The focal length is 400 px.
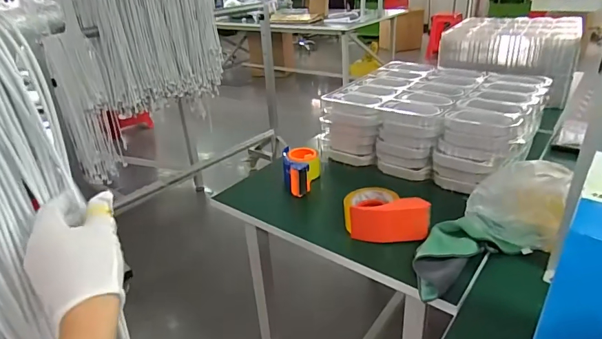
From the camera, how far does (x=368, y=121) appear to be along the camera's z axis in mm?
1016

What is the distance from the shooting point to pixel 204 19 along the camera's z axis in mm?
1811

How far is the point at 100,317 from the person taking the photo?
0.31 m

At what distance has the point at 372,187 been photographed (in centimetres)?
83.9

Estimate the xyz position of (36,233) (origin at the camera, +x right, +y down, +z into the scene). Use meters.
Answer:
(-0.222, 0.054, 0.338)

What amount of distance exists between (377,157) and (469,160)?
0.24 m

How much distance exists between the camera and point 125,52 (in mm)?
1591

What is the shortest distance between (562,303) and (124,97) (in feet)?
5.41

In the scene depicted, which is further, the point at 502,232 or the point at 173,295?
the point at 173,295

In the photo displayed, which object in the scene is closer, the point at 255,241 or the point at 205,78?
the point at 255,241

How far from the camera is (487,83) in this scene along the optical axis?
3.535 ft

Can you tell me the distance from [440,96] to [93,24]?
1310 millimetres

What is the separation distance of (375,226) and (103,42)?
4.333ft

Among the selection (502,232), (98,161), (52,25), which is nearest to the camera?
(52,25)

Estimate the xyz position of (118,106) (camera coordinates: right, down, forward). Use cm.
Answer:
(-73.8, -25.5, 163.1)

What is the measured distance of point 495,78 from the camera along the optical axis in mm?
1103

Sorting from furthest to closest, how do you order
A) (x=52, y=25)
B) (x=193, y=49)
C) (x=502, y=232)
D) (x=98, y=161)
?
(x=193, y=49) → (x=98, y=161) → (x=502, y=232) → (x=52, y=25)

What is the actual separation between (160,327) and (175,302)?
116 mm

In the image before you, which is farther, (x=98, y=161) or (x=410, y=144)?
(x=98, y=161)

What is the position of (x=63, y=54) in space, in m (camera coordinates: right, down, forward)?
(-0.842, -0.407, 1.427)

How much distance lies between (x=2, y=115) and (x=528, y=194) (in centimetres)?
78.0

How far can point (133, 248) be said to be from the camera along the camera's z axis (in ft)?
5.76

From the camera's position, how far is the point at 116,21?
154.0 cm
